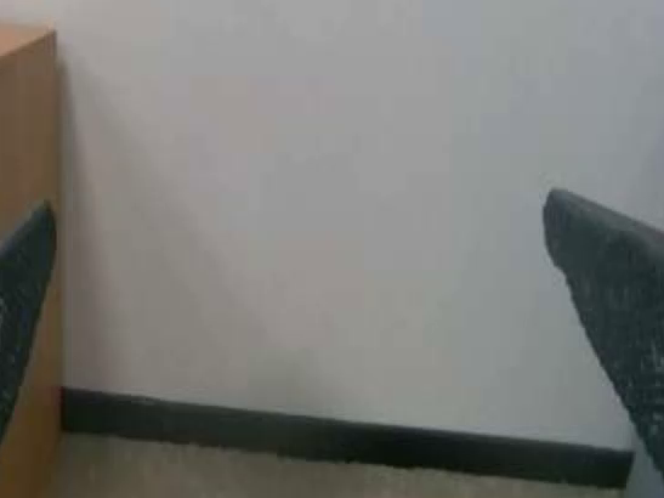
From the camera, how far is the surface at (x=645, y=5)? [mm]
755 millimetres
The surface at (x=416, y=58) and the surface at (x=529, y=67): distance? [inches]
5.6 inches
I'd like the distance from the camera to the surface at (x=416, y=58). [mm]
734 millimetres
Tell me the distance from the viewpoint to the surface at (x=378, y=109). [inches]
29.2 inches
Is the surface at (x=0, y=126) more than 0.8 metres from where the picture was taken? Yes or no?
no
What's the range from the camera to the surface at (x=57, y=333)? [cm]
77.9 centimetres
